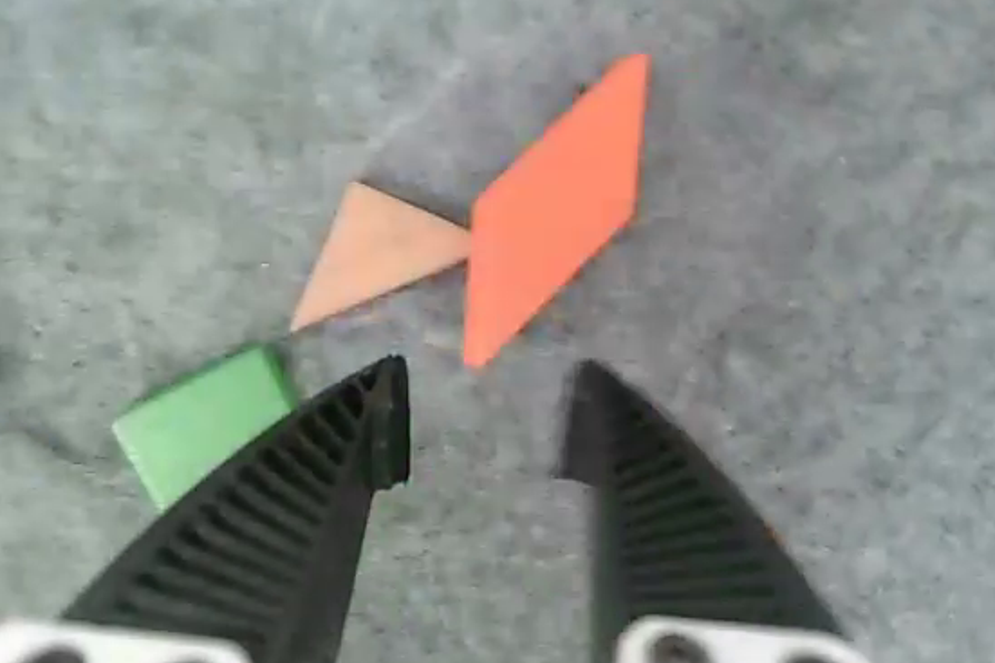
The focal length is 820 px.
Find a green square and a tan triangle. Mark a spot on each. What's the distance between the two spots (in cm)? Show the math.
Green square: at (206, 421), depth ~ 17.5 cm
Tan triangle: at (376, 259), depth ~ 18.1 cm
Offset in the image plane ~ 4.9 cm
Depth offset = 18.1 - 17.5 = 0.6 cm
Straight-line distance = sqrt(offset in the image plane**2 + depth offset**2) = sqrt(4.9**2 + 0.6**2) = 4.9 cm
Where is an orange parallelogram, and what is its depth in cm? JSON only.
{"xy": [557, 206], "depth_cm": 17.7}
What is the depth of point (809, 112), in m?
0.188
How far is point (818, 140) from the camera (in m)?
0.189
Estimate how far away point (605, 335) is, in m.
0.191
